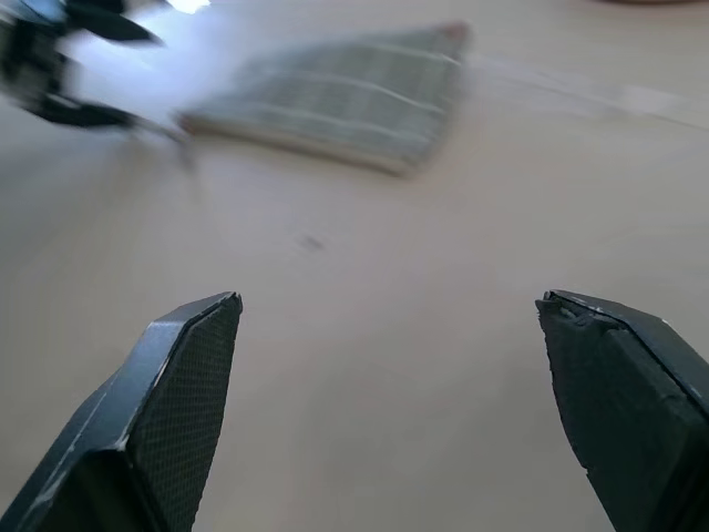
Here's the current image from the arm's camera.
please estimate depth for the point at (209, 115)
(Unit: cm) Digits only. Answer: 35.7
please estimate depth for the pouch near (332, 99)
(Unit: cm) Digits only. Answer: 32.2
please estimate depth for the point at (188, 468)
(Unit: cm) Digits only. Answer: 7.0
